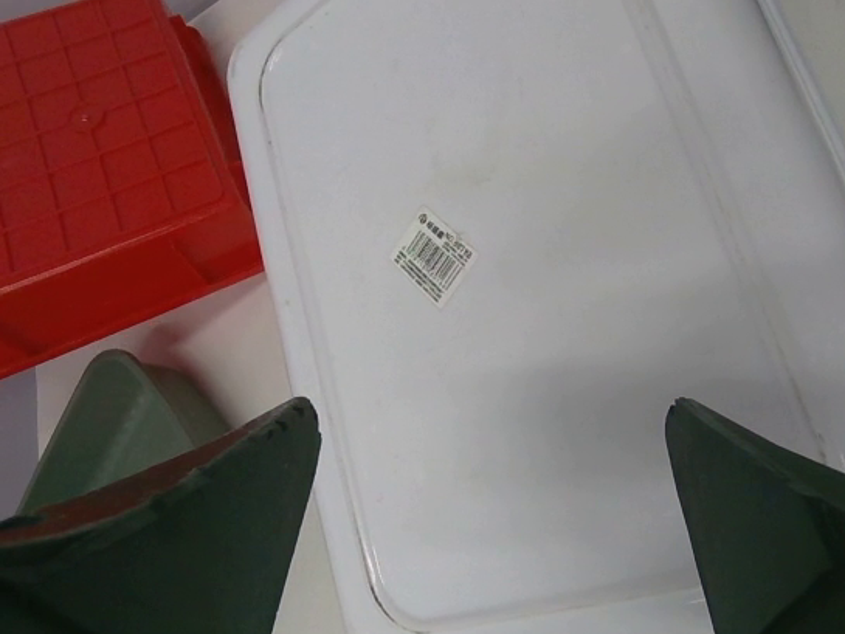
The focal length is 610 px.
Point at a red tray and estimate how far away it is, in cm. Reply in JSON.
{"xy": [93, 134], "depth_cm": 47.1}
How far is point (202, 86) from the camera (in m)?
0.497
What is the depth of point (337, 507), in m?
0.282
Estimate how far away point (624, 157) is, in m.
0.223
